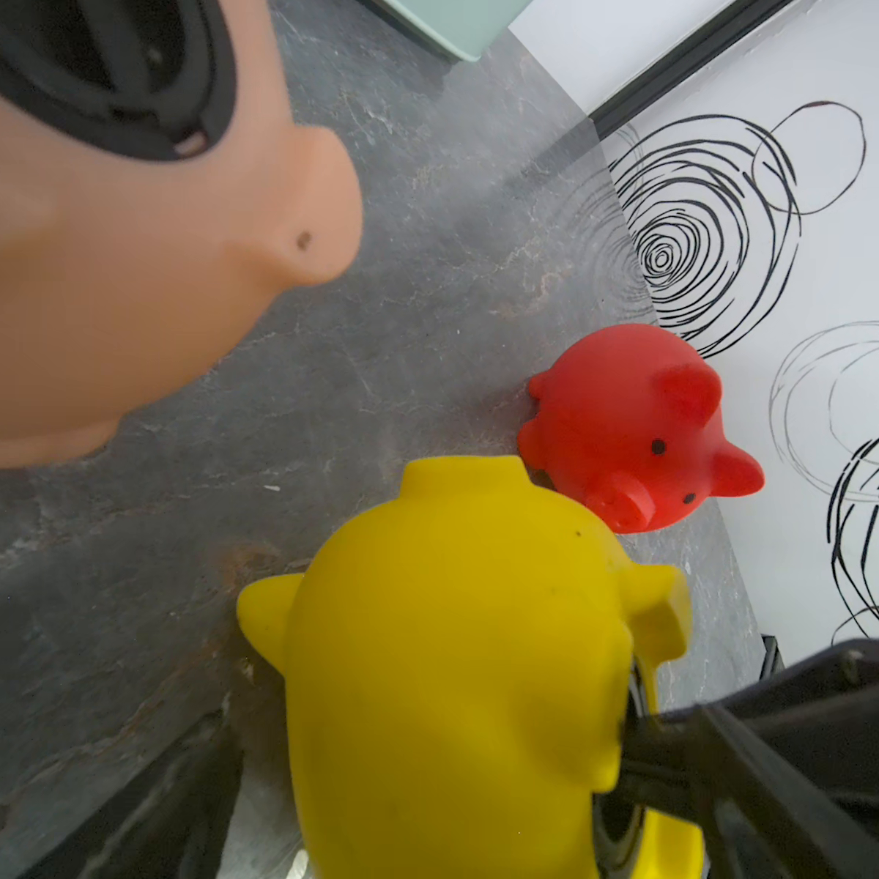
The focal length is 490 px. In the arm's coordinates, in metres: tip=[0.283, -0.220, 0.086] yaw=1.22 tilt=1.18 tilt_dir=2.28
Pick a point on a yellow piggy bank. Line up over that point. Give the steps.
Yellow piggy bank: pixel (472, 620)
Going straight down, the gripper lands at: (460, 722)
Error right in the image ≈ -0.004 m
Error up in the image ≈ 0.017 m
Image right, in the arm's axes = (cos(yaw), sin(yaw)) = (cos(1.22), sin(1.22)) = (0.344, 0.939)
Image up, in the arm's axes = (-sin(yaw), cos(yaw)) = (-0.939, 0.344)
Move = error right · image right + error up · image up = -0.004 · (0.344, 0.939) + 0.017 · (-0.939, 0.344) = (-0.017, 0.002) m
Target = tip + move = (0.283, -0.220) + (-0.017, 0.002) = (0.266, -0.218) m
Distance to move = √((-0.017)² + 0.002²) = 0.017 m
Lined up to begin with (within 0.02 m)? 0.017 < 0.02, so yes
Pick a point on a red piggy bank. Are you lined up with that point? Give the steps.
Red piggy bank: pixel (628, 444)
Going straight down, the gripper lands at: (460, 722)
Error right in the image ≈ 0.138 m
Error up in the image ≈ 0.112 m
Image right, in the arm's axes = (cos(yaw), sin(yaw)) = (cos(1.22), sin(1.22)) = (0.344, 0.939)
Image up, in the arm's axes = (-sin(yaw), cos(yaw)) = (-0.939, 0.344)
Move = error right · image right + error up · image up = 0.138 · (0.344, 0.939) + 0.112 · (-0.939, 0.344) = (-0.058, 0.168) m
Target = tip + move = (0.283, -0.220) + (-0.058, 0.168) = (0.225, -0.052) m
Distance to move = √((-0.058)² + 0.168²) = 0.178 m
Lined up (within 0.02 m)? 0.178 ≥ 0.02, so no
